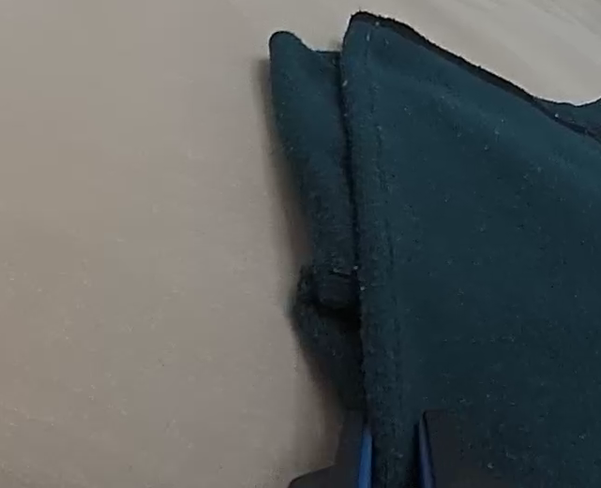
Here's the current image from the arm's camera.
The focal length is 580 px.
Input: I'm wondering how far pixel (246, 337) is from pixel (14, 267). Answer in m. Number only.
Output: 0.064
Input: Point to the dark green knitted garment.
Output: (578, 285)
